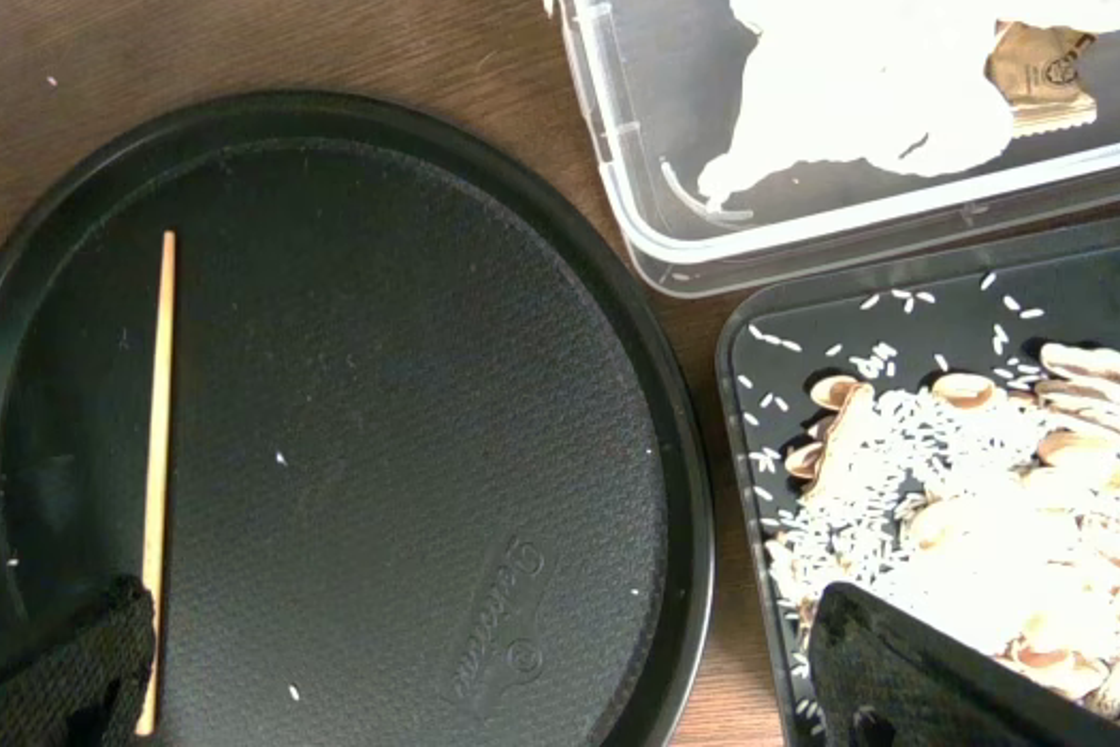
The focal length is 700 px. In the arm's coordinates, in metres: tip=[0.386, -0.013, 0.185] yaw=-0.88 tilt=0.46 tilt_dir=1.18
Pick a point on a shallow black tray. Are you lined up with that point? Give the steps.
Shallow black tray: pixel (1084, 269)
Where the gripper would land: (587, 438)
Gap right in the image: about 0.168 m
Gap up in the image: about 0.064 m
Image right, in the arm's axes = (cos(yaw), sin(yaw)) = (cos(-0.88), sin(-0.88)) = (0.637, -0.771)
Image up, in the arm's axes = (-sin(yaw), cos(yaw)) = (0.771, 0.637)
Move = gap right * image right + gap up * image up = 0.168 * (0.637, -0.771) + 0.064 * (0.771, 0.637) = (0.156, -0.089) m
Target = tip + move = (0.386, -0.013) + (0.156, -0.089) = (0.542, -0.102) m
Distance to move = sqrt(0.156^2 + (-0.089)^2) = 0.180 m
Lined up (within 0.02 m)? 0.180 >= 0.02, so no
